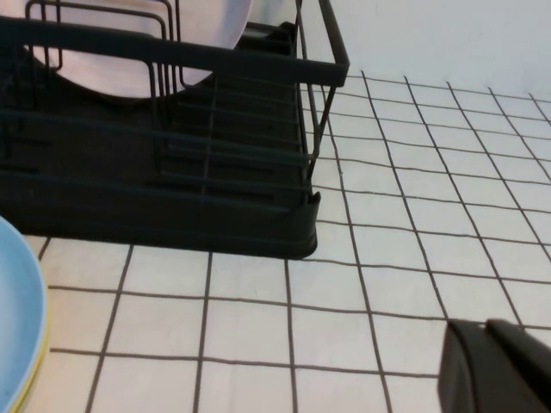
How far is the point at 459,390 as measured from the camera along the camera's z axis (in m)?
0.097

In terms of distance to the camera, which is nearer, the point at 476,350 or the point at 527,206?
the point at 476,350

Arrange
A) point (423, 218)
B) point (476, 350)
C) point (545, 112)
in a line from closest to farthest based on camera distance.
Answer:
point (476, 350)
point (423, 218)
point (545, 112)

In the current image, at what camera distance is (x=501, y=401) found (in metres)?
0.081

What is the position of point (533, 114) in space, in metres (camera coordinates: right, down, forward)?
(0.226, -0.083, 0.448)

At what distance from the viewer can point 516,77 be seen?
0.464 metres

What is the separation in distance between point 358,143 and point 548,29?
208mm

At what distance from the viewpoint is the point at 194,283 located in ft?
0.842

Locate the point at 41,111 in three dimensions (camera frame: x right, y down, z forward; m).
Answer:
(-0.141, -0.063, 0.327)

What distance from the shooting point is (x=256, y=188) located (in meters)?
0.308

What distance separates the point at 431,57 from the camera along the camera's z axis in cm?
44.9

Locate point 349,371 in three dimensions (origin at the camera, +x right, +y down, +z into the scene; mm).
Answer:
(37, 72, 237)

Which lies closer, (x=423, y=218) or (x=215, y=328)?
(x=215, y=328)

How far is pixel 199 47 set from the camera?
215mm

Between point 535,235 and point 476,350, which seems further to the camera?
point 535,235

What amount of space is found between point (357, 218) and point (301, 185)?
39 mm

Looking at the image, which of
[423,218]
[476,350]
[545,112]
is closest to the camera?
[476,350]

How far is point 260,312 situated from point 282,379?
0.035m

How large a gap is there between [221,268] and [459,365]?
17.7 centimetres

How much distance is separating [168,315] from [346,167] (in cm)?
16.7

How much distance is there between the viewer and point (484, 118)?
0.428m

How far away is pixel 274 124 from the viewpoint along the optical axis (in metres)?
0.361

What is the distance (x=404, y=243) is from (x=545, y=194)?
0.131 m
